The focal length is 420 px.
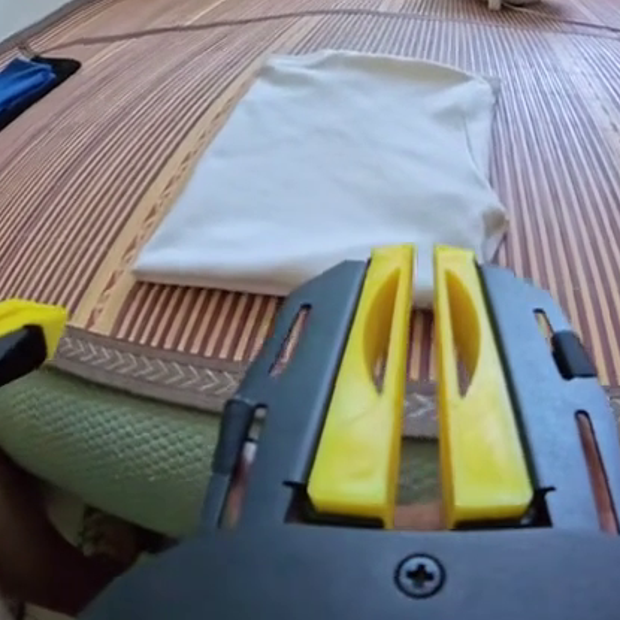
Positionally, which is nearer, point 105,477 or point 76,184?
point 105,477

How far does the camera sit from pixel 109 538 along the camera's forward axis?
1.690ft

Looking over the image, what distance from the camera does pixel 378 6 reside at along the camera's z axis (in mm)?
662

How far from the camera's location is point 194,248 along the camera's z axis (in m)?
0.30

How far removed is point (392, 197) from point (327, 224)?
5.2 centimetres

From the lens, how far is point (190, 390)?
9.97 inches

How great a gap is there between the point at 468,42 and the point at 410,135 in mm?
337

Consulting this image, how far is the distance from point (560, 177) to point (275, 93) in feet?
1.00

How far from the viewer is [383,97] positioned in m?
0.38

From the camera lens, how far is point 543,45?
1.601 feet

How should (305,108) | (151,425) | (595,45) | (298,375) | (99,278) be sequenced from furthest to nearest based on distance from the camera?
(595,45) > (305,108) > (99,278) > (151,425) > (298,375)

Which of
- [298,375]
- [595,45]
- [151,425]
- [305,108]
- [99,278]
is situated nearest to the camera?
[298,375]

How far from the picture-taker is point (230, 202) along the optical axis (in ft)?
1.06

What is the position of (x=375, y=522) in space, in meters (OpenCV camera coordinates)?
(0.009, 0.034, 0.063)

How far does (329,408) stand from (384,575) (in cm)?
3.4

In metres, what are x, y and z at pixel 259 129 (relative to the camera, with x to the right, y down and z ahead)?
(-0.054, -0.169, 0.379)

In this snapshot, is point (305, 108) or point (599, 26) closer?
point (305, 108)

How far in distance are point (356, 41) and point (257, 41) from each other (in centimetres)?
16.4

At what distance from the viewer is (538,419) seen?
0.217ft

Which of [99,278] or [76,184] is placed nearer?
[99,278]

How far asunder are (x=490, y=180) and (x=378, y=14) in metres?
0.53

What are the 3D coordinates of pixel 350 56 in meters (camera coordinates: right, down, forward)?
(0.035, -0.288, 0.422)

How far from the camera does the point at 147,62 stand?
2.004ft
